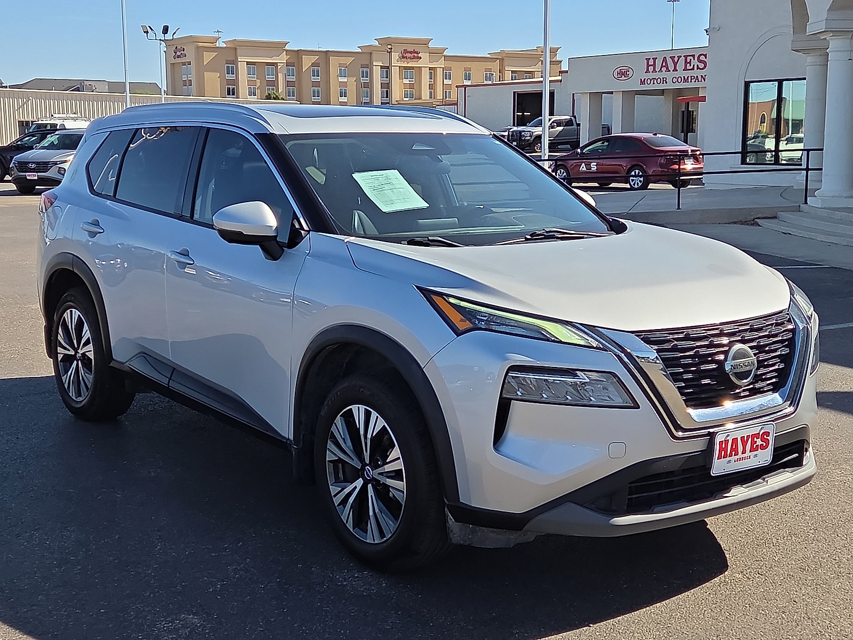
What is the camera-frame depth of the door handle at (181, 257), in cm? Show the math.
Opposite edges: (169, 257), (191, 257)
Real size across the view ≈ 9.6 cm
Size in pixels = 191 - 169 = 22 px
Focal length ≈ 1180 px
Depth = focal length * real size / size in pixels = 1180 * 9.6 / 22 = 514.9 cm
